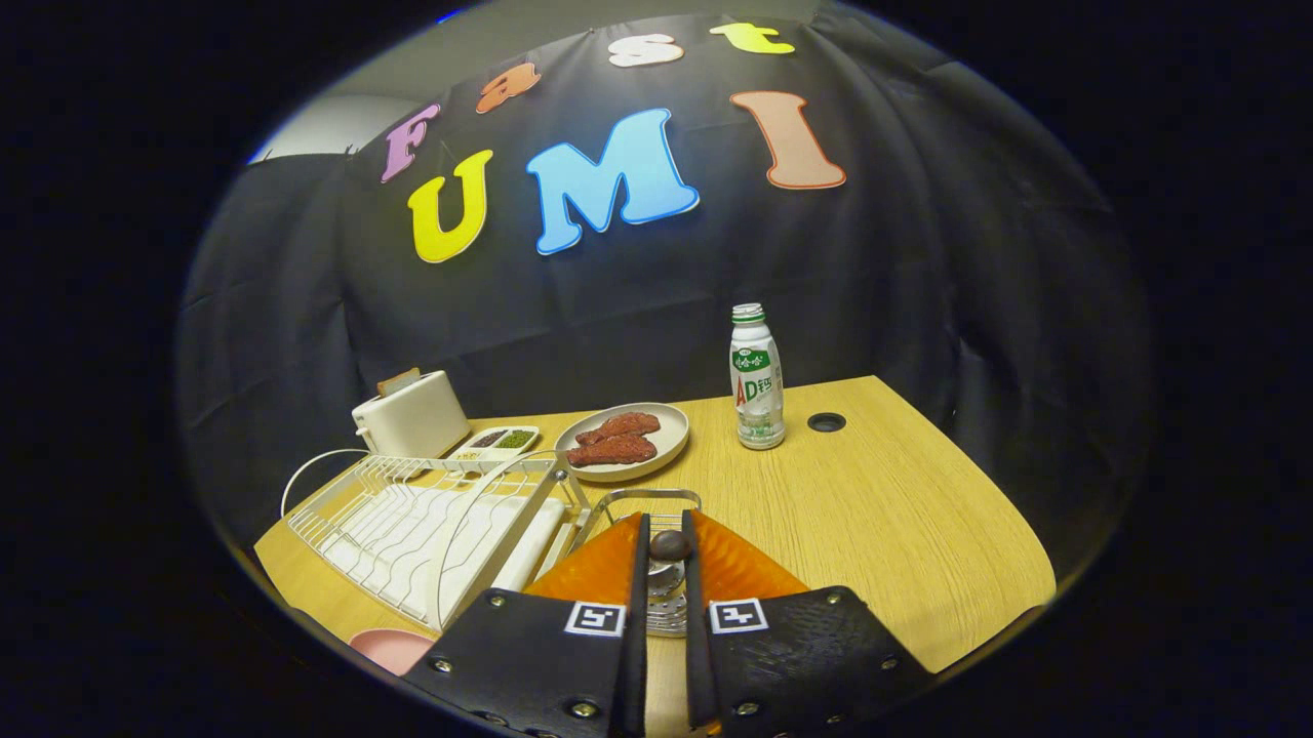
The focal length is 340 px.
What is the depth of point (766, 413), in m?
0.379
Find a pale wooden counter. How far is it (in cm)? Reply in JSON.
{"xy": [902, 533], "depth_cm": 20.4}
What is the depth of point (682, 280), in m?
0.560
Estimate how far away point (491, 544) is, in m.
0.277
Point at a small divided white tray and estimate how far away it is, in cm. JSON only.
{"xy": [498, 441], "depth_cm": 53.8}
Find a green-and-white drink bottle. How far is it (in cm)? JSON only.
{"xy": [757, 379], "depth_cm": 36.4}
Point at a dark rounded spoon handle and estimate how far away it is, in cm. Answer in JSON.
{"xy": [670, 545], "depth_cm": 10.6}
